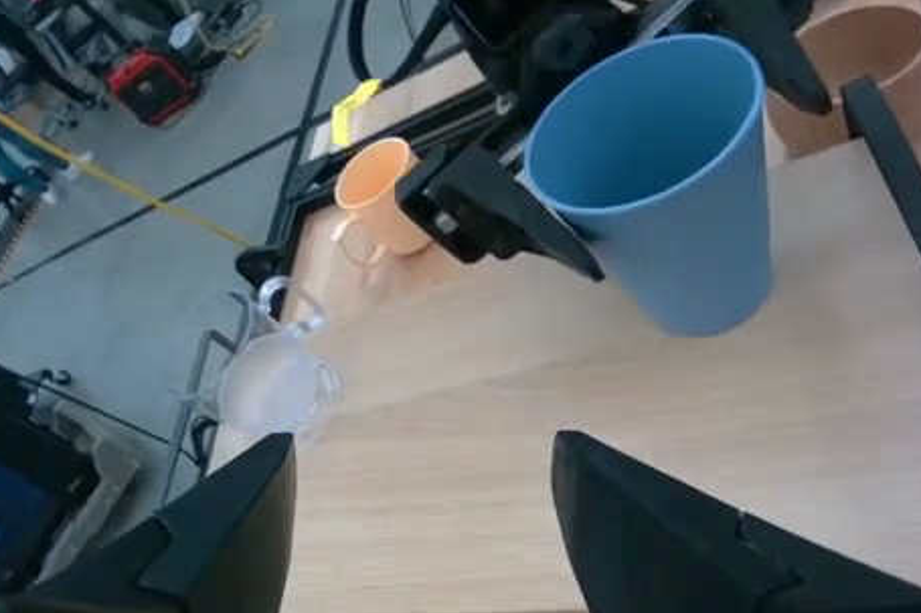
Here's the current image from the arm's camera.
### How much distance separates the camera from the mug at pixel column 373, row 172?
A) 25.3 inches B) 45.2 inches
A) 25.3 inches

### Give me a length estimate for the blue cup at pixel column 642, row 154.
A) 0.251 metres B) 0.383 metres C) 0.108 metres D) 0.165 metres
C) 0.108 metres

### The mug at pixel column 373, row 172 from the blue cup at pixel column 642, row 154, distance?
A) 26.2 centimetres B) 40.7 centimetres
B) 40.7 centimetres

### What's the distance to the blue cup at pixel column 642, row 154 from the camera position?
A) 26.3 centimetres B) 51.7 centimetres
A) 26.3 centimetres

